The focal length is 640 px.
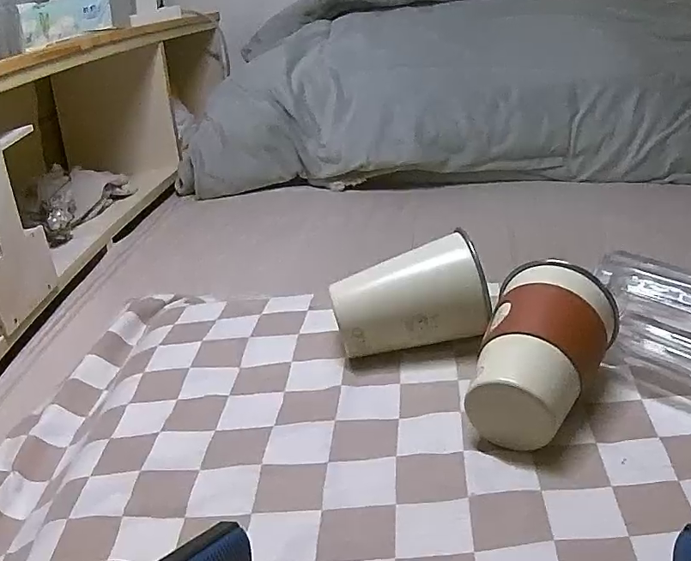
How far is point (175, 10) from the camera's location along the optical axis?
1246 millimetres

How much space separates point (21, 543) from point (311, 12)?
1.147 meters

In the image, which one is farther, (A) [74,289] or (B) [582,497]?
(A) [74,289]

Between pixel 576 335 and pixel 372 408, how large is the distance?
0.141 meters

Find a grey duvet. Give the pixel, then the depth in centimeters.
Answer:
(567,88), 104.3 centimeters

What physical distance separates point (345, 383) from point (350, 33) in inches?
35.25

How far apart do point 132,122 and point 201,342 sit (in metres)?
0.802

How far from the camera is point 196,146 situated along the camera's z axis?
1.076m

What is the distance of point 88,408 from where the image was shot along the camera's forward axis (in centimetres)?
51.1

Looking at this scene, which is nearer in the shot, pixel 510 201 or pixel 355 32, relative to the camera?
pixel 510 201

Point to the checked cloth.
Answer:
(377,490)

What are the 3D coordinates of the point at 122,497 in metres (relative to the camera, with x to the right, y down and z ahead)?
(-0.141, 0.126, 0.362)

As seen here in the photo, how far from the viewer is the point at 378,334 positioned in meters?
0.448

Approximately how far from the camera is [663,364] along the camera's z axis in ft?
1.283

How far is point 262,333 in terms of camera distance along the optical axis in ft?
1.706

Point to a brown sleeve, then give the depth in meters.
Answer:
(554, 316), 0.363 meters

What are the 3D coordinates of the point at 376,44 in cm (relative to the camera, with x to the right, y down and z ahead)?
(4.2, -43.5, 112.7)

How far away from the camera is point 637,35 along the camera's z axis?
1.107 meters

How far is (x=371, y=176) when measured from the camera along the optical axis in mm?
1072

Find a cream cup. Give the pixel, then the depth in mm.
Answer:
[408, 306], 441 mm

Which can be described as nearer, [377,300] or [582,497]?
[582,497]
